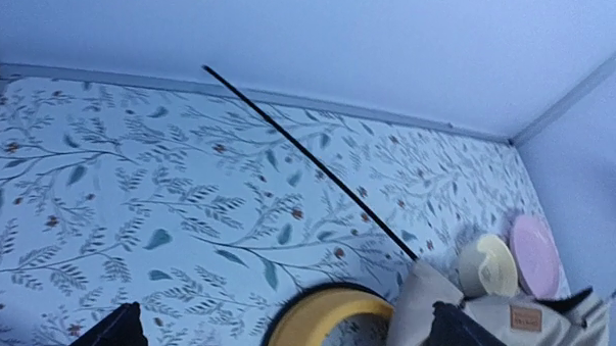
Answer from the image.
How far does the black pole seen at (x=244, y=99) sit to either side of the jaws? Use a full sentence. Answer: Seen from the wrist camera, the black pole seen at (x=244, y=99) is offset from the fingertips by 6.1 cm left.
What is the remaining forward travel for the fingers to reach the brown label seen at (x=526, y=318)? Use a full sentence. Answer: The forward distance from the fingertips along the gripper's pointing direction to the brown label seen at (x=526, y=318) is 14.4 cm.
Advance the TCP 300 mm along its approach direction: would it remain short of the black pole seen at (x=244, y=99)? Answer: yes
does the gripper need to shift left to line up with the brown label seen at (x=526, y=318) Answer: no
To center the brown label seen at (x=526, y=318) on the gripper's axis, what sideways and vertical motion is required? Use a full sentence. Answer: The alignment correction needed for the brown label seen at (x=526, y=318) in gripper coordinates is 29.8 cm right and 24.1 cm down.
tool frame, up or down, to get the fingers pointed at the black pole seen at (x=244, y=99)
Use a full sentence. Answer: In the tool frame, the vertical direction toward the black pole seen at (x=244, y=99) is down.
